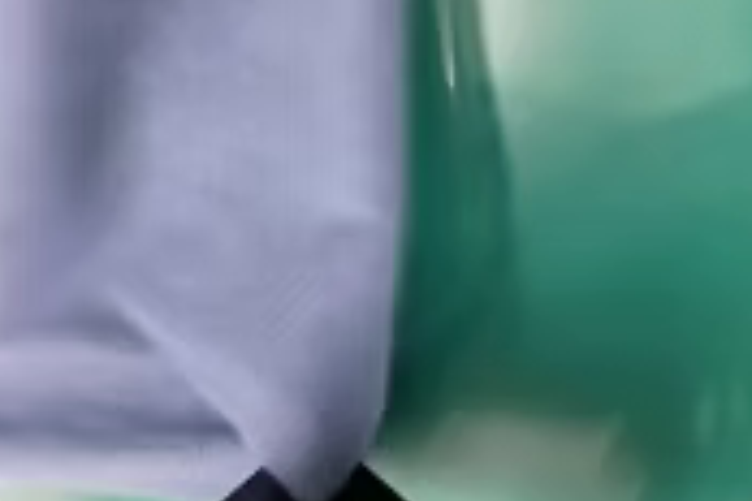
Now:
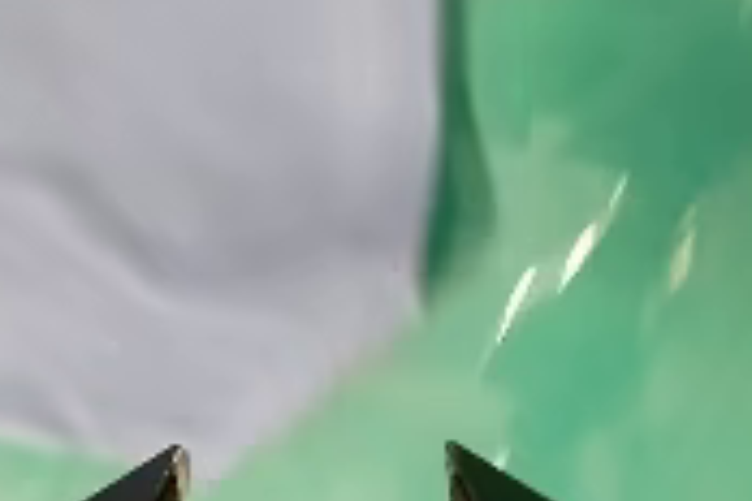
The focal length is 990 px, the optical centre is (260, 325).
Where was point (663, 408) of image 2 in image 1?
out of view
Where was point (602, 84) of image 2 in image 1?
out of view
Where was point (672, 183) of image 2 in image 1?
out of view
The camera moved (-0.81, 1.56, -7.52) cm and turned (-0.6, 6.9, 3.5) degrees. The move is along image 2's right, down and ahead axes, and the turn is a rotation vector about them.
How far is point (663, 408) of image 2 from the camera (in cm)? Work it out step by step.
Match in image 1: out of view, so can't triangulate
Estimated depth ≈ 24.2 cm
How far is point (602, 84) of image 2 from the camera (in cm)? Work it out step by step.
Match in image 1: out of view, so can't triangulate
Estimated depth ≈ 20.9 cm
